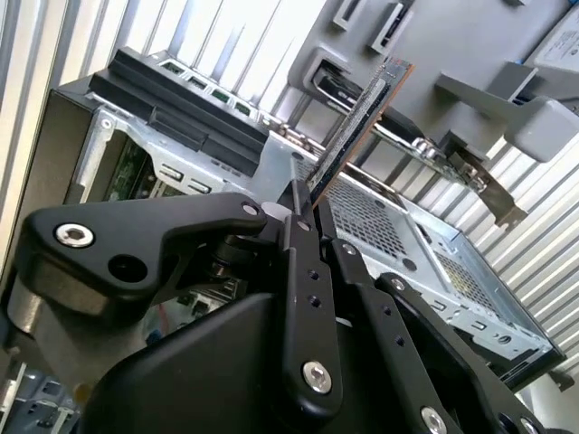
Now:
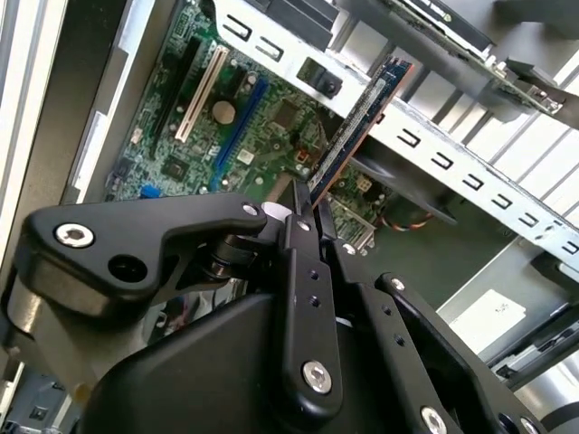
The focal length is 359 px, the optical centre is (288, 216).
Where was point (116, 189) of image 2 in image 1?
hidden
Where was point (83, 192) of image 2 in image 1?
hidden
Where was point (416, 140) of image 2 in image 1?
hidden
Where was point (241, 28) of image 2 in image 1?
[175, 173]
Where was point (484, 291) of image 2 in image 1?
hidden
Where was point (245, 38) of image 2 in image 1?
[179, 179]
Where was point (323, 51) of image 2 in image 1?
[251, 176]
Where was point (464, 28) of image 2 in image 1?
[394, 125]
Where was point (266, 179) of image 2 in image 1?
hidden
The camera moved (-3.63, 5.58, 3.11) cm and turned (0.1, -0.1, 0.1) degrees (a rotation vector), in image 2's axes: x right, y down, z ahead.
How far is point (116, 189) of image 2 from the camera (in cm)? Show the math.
In image 1: hidden, so can't triangulate
Depth by eye ≈ 34.9 cm
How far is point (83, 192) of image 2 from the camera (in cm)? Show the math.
In image 1: hidden, so can't triangulate
Depth by eye ≈ 18.9 cm
